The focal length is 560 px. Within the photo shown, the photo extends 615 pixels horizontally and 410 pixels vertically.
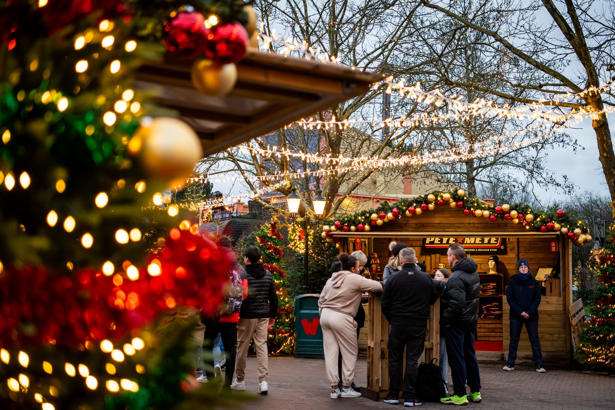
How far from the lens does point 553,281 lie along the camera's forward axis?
40.4ft

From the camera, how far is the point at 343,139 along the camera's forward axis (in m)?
20.8

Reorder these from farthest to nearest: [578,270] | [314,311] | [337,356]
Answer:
[578,270] → [314,311] → [337,356]

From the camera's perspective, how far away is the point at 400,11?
49.6 ft

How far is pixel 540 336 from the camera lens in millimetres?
11320

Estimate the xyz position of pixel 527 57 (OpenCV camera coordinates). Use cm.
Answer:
(515, -347, 1312)

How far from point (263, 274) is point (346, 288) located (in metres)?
1.14

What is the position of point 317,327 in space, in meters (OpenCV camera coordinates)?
(0.22, 2.57, 11.76)

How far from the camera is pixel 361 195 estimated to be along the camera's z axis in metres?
31.6

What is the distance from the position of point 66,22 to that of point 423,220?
40.6ft

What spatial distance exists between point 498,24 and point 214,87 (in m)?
13.6

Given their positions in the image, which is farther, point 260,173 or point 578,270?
point 578,270

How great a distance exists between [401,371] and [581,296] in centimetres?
1694

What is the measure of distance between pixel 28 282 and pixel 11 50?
593mm

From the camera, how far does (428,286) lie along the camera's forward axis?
278 inches

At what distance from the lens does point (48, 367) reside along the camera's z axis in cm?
139

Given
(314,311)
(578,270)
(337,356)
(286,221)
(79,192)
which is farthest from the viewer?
(578,270)

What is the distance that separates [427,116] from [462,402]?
32.0 ft

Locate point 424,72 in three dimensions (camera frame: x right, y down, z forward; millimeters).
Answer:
(2714, -3073, 12977)

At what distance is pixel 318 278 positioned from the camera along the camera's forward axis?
45.5ft

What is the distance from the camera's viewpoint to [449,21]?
14.4 m

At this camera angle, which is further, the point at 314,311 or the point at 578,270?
the point at 578,270

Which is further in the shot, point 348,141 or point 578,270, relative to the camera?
point 578,270
